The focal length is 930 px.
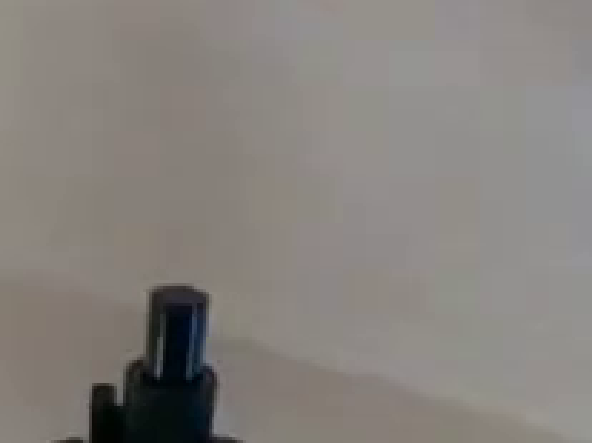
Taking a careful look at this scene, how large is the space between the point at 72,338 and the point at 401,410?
48 millimetres

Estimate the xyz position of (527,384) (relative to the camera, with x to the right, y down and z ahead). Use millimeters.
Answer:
(31, 23, 140)

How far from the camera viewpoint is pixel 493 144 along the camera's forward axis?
132 mm

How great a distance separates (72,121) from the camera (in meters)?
0.123

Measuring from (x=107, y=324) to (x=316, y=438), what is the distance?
3.5cm

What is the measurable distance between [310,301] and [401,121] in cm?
2.7

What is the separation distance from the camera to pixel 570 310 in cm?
13.8

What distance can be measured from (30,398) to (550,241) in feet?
0.245

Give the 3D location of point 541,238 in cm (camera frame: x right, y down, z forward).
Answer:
(3.1, 0.3, 13.6)

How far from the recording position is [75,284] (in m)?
0.127

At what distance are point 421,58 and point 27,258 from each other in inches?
2.27

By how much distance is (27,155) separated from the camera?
0.123 metres

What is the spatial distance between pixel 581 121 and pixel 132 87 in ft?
0.189

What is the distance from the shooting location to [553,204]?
0.443ft

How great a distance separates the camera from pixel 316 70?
12.6 cm

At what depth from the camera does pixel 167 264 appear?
12.9cm

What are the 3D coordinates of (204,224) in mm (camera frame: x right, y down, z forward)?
(-13, 0, 128)

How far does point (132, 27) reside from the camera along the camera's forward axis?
0.398 ft
